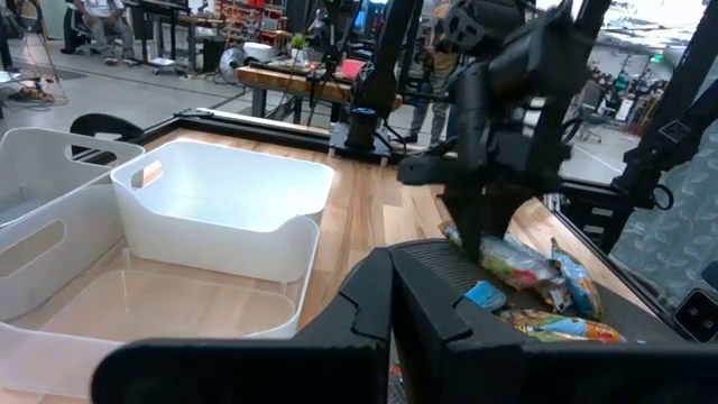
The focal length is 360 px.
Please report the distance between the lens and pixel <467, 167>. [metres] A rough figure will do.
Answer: around 0.37 m
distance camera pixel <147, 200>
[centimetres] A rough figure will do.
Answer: around 38 cm
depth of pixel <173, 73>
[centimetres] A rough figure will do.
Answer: around 376 cm
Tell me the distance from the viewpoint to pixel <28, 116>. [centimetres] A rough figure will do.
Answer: around 225 cm
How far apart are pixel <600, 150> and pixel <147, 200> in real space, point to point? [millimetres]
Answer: around 3103 mm
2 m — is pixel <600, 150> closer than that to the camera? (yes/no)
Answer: no
